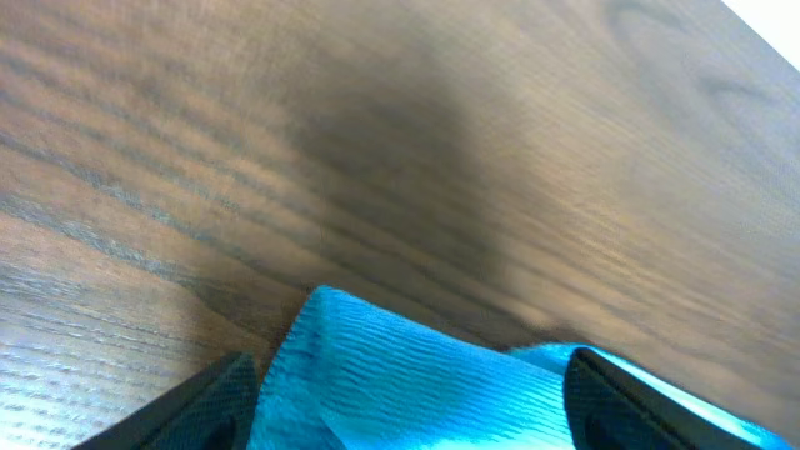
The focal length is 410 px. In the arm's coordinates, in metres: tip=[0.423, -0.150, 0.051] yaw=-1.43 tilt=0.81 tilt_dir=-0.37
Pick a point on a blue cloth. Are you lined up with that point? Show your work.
Blue cloth: pixel (379, 385)
Spot straight below the gripper: (341, 355)
Offset right in the image ≈ 0.013 m
Offset up in the image ≈ -0.010 m
Image right, in the arm's axes = (cos(yaw), sin(yaw)) = (cos(-1.43), sin(-1.43)) = (0.140, -0.990)
Image up, in the arm's axes = (-sin(yaw), cos(yaw)) = (0.990, 0.140)
Move = offset right × image right + offset up × image up = 0.013 × (0.140, -0.990) + (-0.010) × (0.990, 0.140) = (-0.008, -0.014) m
Target = tip + move = (0.423, -0.150) + (-0.008, -0.014) = (0.415, -0.164) m
Length of the move = √((-0.008)² + (-0.014)²) = 0.016 m
Lined up (within 0.02 m)? 0.016 < 0.02, so yes
